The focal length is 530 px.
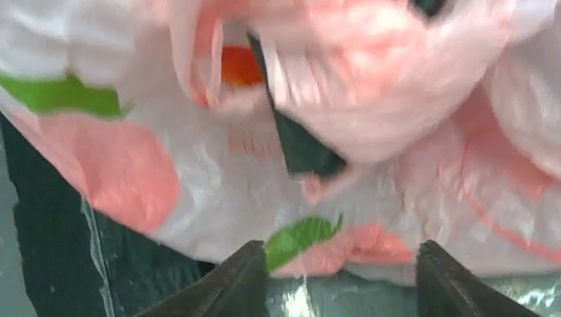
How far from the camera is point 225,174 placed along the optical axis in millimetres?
223

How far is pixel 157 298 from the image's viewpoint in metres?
0.345

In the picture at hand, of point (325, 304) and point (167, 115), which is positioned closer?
point (167, 115)

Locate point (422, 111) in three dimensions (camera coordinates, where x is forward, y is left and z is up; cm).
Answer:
(13.5, -3.7, 1.2)

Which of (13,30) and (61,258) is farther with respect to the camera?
(61,258)

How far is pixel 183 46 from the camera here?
14.2 cm

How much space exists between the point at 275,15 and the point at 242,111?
0.040 metres

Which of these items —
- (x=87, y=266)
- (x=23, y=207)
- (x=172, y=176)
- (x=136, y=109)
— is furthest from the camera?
(x=23, y=207)

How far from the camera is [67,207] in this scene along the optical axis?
0.376 m

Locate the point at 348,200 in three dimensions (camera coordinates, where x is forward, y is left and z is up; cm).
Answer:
(23.1, -3.1, -1.9)

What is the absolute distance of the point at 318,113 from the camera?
0.467 feet

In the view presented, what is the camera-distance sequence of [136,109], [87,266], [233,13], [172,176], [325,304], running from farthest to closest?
[87,266] → [325,304] → [172,176] → [136,109] → [233,13]

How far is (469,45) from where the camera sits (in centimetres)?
12.1

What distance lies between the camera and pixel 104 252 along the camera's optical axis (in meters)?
0.361

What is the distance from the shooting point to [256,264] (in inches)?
5.10

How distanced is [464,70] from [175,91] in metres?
0.098

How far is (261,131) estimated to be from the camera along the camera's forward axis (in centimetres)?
21.3

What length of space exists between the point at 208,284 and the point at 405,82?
66 millimetres

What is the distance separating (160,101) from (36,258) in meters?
0.236

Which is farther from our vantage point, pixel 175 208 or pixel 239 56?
pixel 175 208

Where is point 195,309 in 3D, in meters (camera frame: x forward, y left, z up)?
(0.095, 0.015, -0.027)

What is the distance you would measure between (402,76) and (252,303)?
6.5 centimetres

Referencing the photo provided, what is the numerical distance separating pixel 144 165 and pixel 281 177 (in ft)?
0.184
